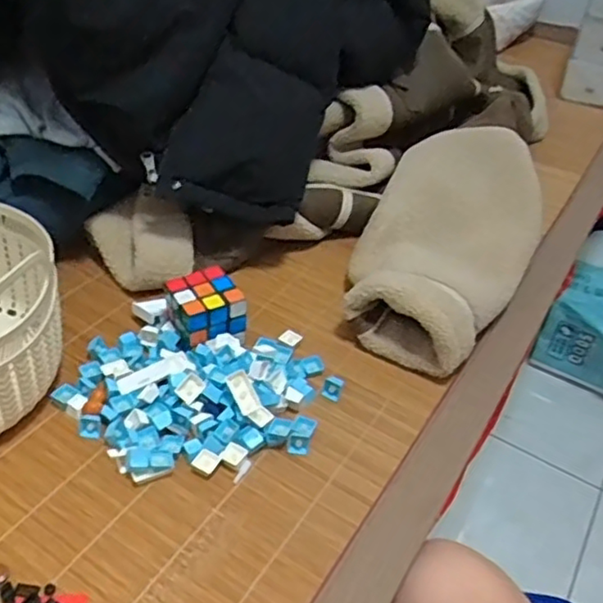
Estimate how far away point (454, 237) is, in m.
0.665
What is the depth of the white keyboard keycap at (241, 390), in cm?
54.9
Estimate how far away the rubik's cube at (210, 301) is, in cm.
61.8
